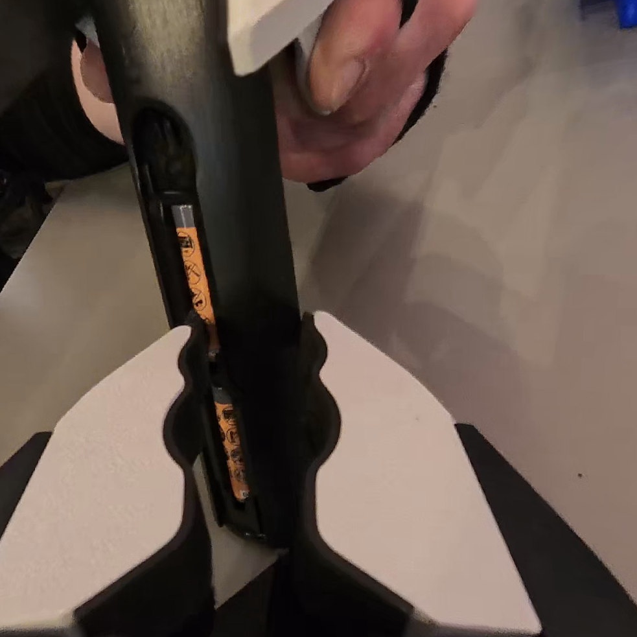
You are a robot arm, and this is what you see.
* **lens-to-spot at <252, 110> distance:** 11 centimetres
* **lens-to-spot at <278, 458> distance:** 14 centimetres
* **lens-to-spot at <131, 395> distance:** 10 centimetres
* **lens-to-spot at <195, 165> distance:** 11 centimetres
